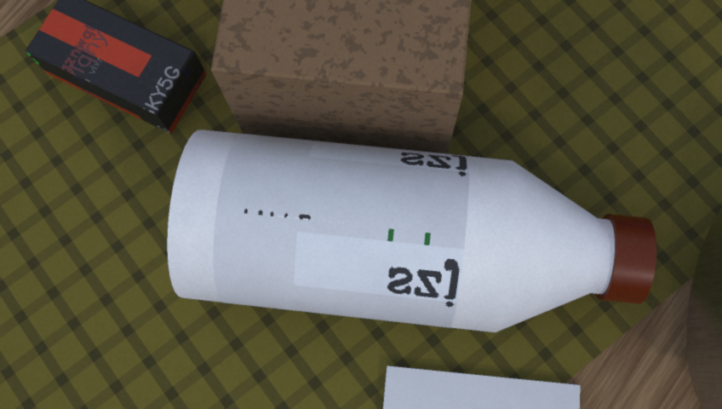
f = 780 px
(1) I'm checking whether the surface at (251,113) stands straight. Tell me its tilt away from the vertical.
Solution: around 0°
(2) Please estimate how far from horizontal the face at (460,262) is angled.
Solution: around 23°
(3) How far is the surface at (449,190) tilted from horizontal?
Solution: around 18°
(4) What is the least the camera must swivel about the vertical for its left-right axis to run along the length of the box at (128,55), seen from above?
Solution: around 27°
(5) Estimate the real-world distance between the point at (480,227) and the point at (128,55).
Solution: around 15 cm
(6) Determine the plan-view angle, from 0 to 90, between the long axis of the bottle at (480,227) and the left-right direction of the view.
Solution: around 6°
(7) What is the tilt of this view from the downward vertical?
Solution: around 15°
